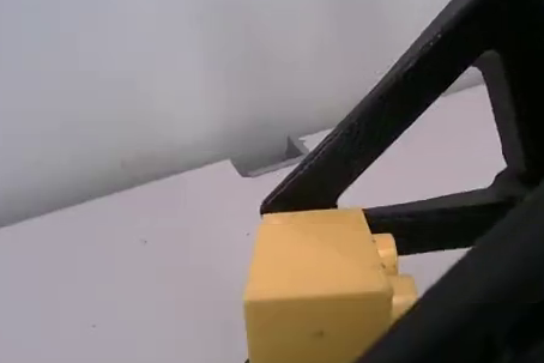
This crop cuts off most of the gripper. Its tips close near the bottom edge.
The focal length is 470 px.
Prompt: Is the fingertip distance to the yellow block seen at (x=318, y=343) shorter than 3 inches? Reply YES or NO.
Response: YES

